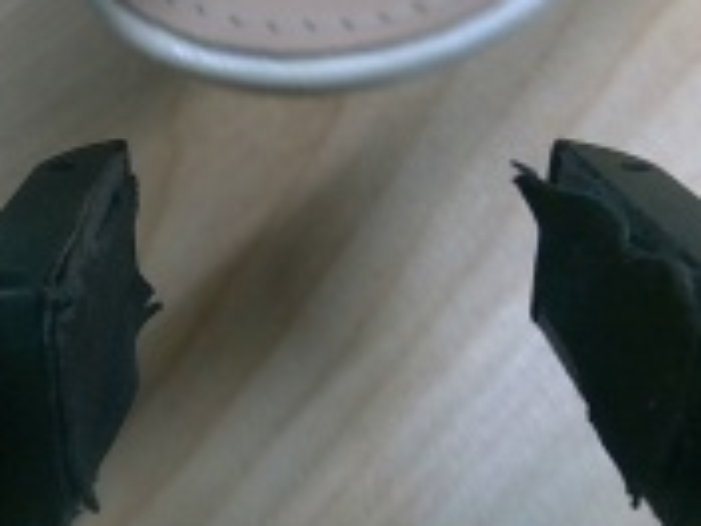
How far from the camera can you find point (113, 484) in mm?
131

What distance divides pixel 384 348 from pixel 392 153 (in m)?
0.031

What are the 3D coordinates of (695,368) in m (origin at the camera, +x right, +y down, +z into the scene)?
(0.030, 0.009, 0.079)

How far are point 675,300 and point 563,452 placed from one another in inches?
2.60

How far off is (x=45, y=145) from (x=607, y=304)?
0.283 feet

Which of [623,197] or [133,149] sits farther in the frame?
[133,149]

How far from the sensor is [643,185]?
0.313 ft

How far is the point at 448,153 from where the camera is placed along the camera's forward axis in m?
0.140

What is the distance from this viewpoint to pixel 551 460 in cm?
14.1

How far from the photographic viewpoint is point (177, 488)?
13.2 cm

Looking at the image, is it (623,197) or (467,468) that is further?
(467,468)

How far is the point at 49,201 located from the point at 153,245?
0.145ft

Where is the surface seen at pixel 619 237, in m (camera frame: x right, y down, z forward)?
(0.027, -0.003, 0.091)

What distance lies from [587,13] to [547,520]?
8.2 cm

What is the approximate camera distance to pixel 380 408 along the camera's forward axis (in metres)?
0.137

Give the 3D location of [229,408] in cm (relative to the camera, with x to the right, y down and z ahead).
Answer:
(-1.9, 2.2, 13.4)

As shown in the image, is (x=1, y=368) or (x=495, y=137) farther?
(x=495, y=137)

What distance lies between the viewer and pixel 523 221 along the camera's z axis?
142 millimetres

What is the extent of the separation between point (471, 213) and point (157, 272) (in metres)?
0.051

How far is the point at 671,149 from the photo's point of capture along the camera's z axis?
0.145 metres

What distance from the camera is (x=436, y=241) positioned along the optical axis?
0.457 ft
